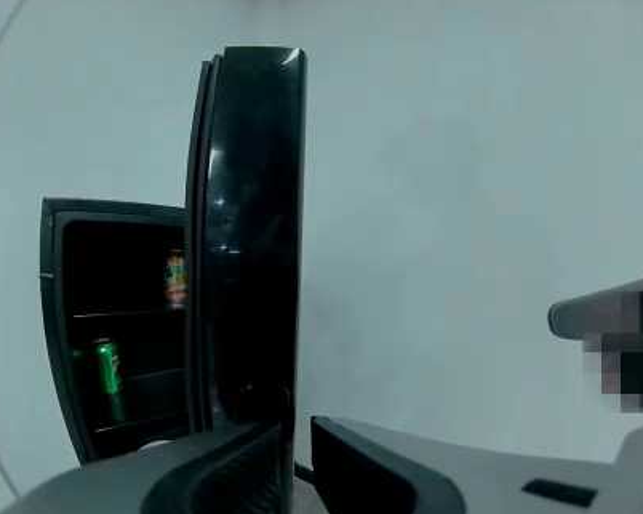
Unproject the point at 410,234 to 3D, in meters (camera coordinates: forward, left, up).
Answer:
(0.696, -0.258, 0.068)

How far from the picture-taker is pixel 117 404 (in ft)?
1.073

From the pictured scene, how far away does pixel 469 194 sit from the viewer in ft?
2.077

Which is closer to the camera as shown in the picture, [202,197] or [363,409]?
[202,197]

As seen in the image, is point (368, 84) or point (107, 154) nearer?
point (107, 154)

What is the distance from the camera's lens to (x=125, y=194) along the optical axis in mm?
576

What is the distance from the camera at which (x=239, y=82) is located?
0.107 m

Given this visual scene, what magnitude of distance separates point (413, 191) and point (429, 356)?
1.577 feet

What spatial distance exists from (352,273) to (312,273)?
146mm

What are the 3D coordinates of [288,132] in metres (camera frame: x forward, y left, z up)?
(0.106, 0.014, 0.058)

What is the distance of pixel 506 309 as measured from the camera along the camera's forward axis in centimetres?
56.0

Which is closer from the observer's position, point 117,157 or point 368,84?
point 117,157

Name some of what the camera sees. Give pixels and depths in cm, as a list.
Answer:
- door (250, 248): 10.0 cm

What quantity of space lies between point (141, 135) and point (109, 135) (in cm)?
10.1

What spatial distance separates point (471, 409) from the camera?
22.01 inches

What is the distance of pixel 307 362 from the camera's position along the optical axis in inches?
32.01

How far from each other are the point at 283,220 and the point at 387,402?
0.771 metres

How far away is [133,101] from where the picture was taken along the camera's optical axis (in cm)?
57.4
